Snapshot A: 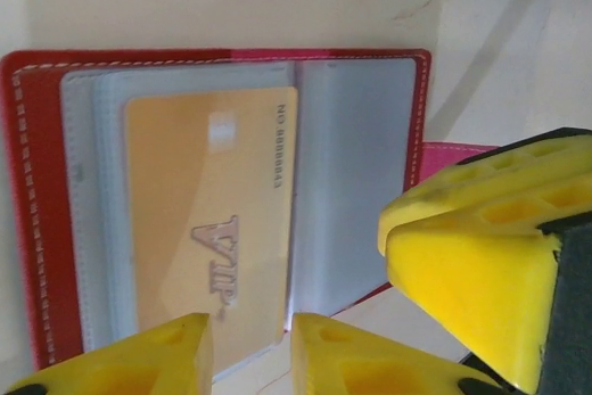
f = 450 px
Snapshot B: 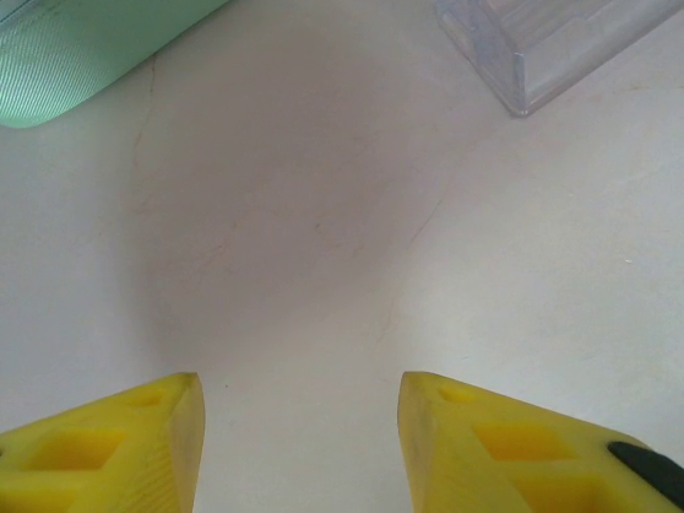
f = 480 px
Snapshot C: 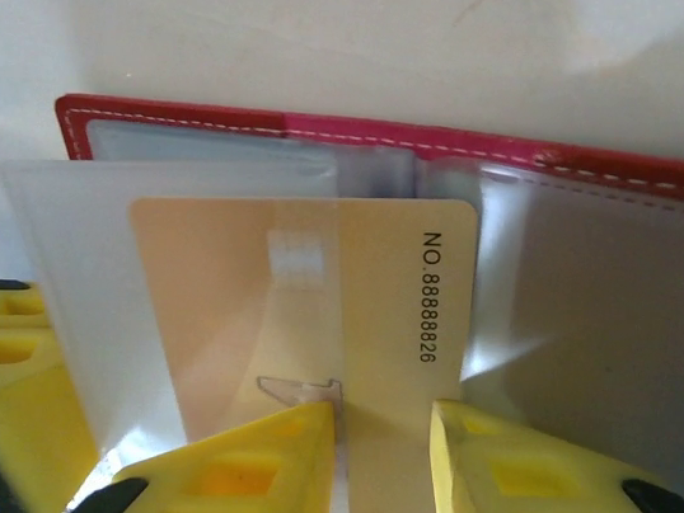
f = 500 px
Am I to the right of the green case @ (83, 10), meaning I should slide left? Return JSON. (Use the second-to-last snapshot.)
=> {"estimate": true}
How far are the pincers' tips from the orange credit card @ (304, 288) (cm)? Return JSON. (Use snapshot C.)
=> {"estimate_cm": 3.1}
